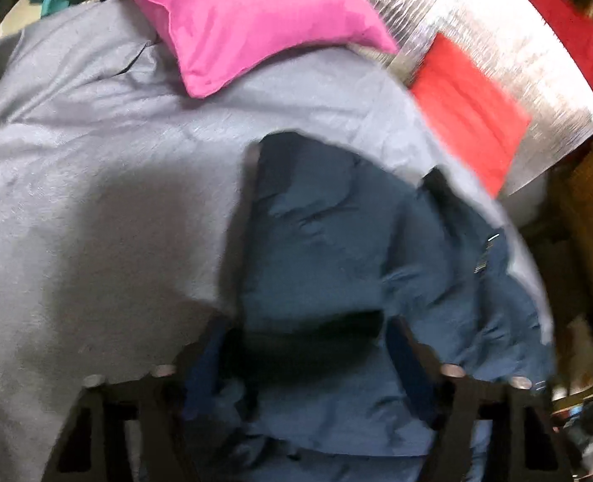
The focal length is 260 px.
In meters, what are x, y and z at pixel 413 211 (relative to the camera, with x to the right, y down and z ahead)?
(0.087, -0.023, 0.176)

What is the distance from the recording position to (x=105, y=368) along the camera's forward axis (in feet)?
0.272

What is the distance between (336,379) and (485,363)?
0.111 meters

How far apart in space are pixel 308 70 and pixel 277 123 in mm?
144

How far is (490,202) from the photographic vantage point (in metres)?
0.460

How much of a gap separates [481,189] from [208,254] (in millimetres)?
569

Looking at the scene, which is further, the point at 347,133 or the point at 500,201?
the point at 500,201

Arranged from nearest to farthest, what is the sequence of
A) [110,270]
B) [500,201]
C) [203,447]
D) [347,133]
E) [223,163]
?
[203,447]
[110,270]
[223,163]
[347,133]
[500,201]

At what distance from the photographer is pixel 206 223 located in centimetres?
14.7

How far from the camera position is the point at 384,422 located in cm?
9.5

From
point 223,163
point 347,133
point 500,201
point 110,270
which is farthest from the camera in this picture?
point 500,201

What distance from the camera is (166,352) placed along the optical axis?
103 mm

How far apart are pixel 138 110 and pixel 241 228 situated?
0.145 m

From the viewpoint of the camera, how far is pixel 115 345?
91mm

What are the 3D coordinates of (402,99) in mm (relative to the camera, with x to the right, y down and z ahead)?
(175, -241, 358)

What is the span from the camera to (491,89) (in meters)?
0.499

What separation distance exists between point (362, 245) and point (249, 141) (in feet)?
0.424

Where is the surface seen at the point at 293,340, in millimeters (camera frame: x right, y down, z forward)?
(-1, 44, 108)

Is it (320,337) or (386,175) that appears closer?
(320,337)

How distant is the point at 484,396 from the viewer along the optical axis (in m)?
0.050

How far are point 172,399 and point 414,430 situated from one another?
115mm

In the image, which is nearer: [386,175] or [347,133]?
[386,175]

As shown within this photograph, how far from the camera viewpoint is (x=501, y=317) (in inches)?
5.45
